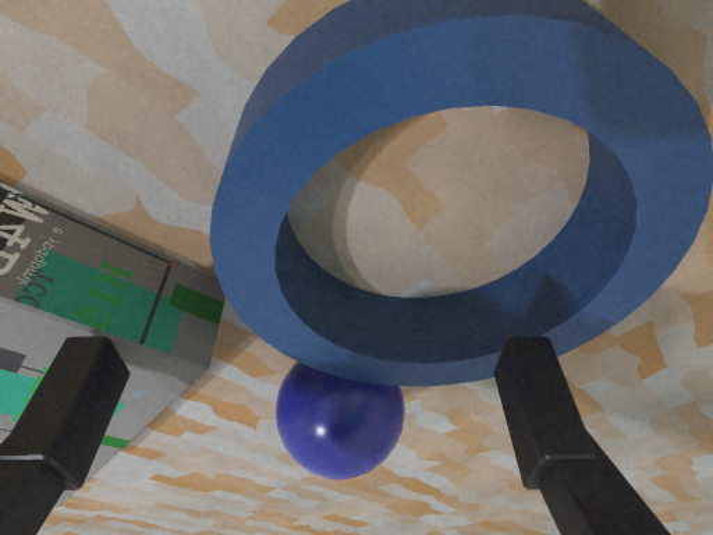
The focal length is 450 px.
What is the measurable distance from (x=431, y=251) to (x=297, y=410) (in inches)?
2.41

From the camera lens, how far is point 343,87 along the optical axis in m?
0.068

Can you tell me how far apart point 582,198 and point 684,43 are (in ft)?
0.123

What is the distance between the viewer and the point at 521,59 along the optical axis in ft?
0.215

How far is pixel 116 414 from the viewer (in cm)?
12.9

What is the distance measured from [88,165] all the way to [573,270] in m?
0.121

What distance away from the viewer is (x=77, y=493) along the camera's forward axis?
265 millimetres

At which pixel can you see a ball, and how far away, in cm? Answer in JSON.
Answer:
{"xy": [337, 422], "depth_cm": 12.8}

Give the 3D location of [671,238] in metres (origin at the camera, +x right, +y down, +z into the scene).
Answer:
(0.066, -0.006, 0.093)

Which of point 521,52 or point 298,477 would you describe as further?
point 298,477

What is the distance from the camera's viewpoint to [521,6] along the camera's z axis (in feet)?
0.211

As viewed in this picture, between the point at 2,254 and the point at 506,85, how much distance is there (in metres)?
0.107

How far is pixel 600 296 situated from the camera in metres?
0.106

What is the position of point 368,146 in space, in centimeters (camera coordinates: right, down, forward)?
(0.3, -2.8, 10.2)

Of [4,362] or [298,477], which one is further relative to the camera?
[298,477]

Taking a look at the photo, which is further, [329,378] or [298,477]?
[298,477]

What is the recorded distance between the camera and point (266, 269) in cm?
9.6

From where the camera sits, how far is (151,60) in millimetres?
87
